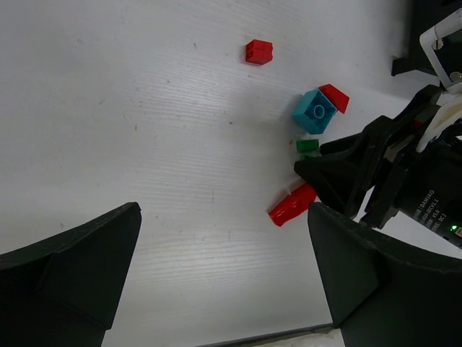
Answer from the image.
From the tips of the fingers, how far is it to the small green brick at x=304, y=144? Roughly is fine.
The fingertips are 17 centimeters from the small green brick at x=304, y=144.
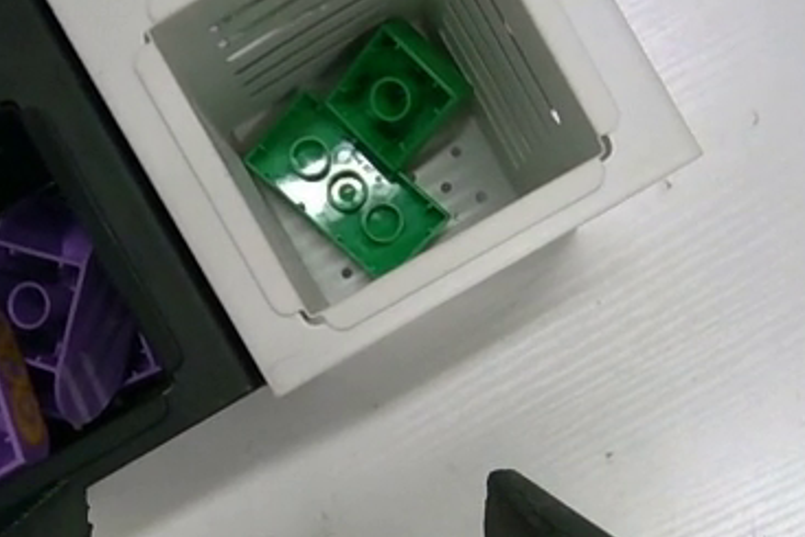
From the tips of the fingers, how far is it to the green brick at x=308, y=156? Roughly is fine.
The fingertips are 16 centimeters from the green brick at x=308, y=156.
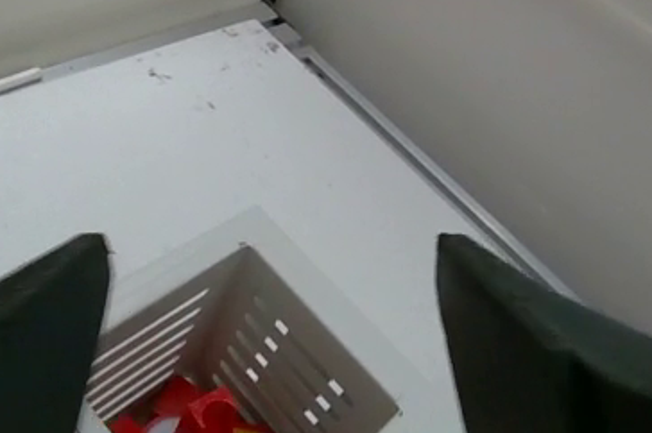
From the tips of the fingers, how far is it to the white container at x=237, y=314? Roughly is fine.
The fingertips are 12 centimeters from the white container at x=237, y=314.
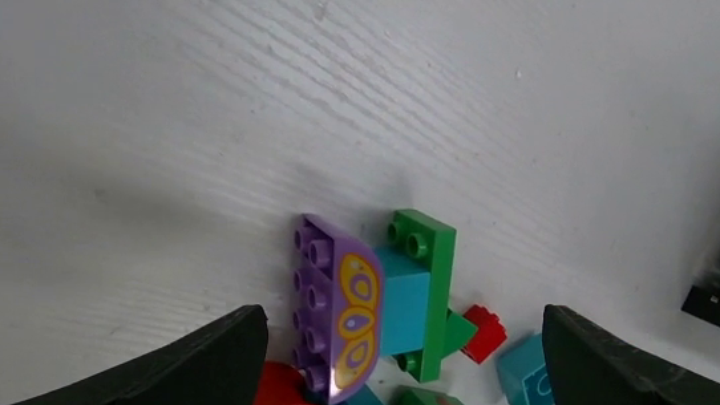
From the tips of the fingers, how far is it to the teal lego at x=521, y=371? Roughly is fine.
The fingertips are 13 centimeters from the teal lego at x=521, y=371.
